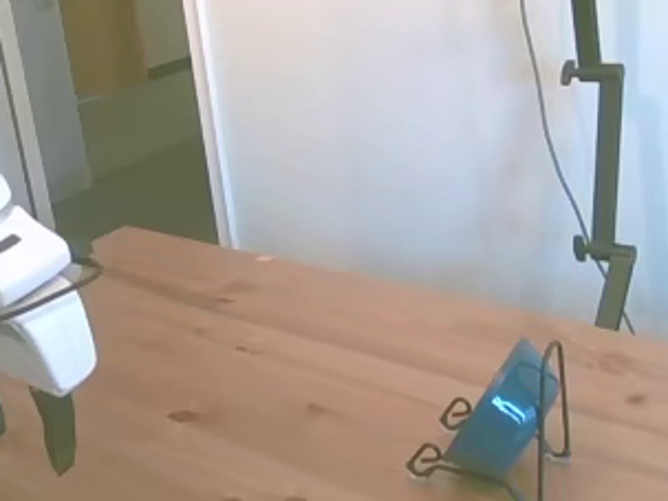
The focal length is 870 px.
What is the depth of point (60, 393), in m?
0.652
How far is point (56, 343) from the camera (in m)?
0.594
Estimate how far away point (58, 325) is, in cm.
59.6
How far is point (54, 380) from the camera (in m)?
0.601
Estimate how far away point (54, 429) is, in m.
0.656
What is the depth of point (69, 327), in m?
0.603
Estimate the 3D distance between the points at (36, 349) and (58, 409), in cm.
8.7
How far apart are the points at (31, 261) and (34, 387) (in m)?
0.111
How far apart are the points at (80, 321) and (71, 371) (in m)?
0.035
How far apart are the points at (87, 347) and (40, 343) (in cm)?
3.9
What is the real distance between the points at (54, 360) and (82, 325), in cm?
3.2
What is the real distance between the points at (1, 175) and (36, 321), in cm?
11.1
